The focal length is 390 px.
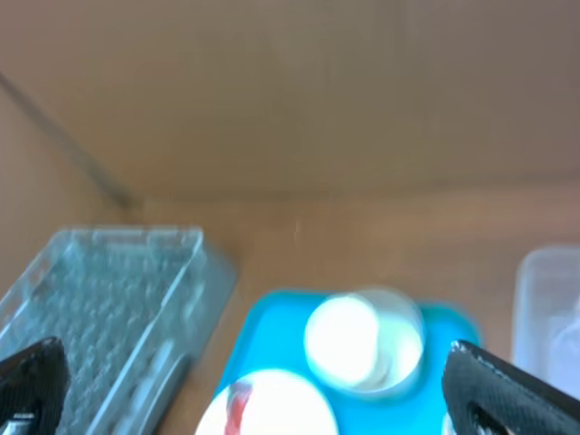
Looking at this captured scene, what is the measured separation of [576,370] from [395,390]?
0.546 feet

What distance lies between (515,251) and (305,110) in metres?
0.33

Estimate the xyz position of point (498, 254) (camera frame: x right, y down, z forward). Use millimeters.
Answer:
(262, 47, 519)

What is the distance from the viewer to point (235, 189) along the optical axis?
77.0 centimetres

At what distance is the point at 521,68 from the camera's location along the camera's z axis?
0.44 m

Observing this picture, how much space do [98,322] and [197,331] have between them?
0.774 ft

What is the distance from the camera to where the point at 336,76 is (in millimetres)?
510

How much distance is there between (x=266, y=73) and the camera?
54.1cm

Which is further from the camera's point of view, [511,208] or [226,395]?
[511,208]

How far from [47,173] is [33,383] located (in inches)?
38.92

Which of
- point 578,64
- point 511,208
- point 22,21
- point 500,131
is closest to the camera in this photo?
point 578,64

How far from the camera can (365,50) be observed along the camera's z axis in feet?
1.55

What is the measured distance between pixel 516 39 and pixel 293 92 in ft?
0.86

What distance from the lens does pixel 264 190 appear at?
741mm

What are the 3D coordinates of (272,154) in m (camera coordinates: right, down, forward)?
(-0.031, -0.106, 0.657)

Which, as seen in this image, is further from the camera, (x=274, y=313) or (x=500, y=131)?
(x=274, y=313)

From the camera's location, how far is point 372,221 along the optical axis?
65.2cm

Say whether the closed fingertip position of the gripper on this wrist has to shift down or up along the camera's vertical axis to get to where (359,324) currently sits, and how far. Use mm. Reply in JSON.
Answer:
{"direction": "down", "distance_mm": 79}

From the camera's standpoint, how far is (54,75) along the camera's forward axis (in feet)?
2.26

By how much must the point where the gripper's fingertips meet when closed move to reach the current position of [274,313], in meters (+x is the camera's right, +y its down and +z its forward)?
(-0.015, 0.111, 0.501)

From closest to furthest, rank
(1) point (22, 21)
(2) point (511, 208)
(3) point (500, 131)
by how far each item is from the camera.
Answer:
(3) point (500, 131) < (2) point (511, 208) < (1) point (22, 21)

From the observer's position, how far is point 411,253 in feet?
1.89

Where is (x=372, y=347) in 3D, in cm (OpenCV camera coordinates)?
(8.2, 13.0, 40.0)

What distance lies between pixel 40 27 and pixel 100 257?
0.46 meters

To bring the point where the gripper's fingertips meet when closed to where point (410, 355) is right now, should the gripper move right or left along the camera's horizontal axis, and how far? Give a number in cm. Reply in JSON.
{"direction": "right", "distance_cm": 13.6}

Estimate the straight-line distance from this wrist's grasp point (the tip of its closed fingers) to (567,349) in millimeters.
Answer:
433
